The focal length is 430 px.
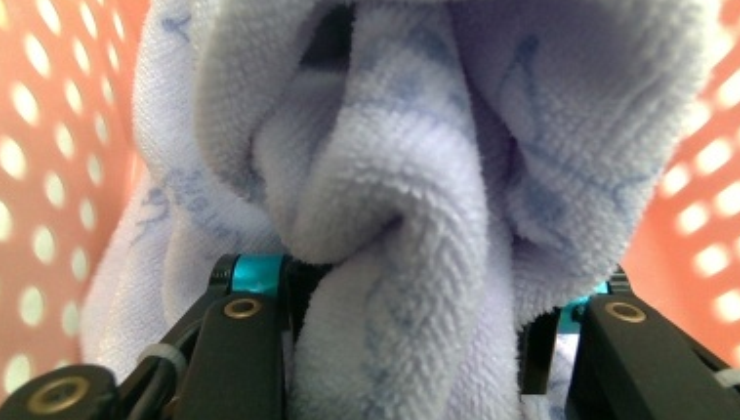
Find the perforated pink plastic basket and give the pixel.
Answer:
(12, 180)

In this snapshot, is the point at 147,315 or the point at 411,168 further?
the point at 147,315

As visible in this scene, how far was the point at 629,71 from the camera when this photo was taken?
0.165ft

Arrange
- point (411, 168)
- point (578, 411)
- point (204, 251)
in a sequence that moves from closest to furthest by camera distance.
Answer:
point (411, 168), point (578, 411), point (204, 251)

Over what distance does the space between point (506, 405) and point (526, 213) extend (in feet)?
0.10

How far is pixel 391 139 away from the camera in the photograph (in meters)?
0.05

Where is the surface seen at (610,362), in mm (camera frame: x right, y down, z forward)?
(37, 23, 64)

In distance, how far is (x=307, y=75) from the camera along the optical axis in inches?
2.59

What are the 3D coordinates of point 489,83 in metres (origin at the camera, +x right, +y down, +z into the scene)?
(0.017, -0.019, 0.062)

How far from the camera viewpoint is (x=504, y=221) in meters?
0.07

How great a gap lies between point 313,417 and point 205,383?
0.054ft

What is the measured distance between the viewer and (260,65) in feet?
0.20

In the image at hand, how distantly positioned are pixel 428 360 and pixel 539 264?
2.7cm

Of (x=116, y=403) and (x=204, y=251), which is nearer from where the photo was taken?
(x=116, y=403)

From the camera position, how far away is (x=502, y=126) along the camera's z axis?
0.07m

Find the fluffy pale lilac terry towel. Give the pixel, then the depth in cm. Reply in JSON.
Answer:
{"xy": [420, 180], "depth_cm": 5.2}

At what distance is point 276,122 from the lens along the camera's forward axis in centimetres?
6.6

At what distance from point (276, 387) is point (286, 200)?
0.03 meters

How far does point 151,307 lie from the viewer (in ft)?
0.36
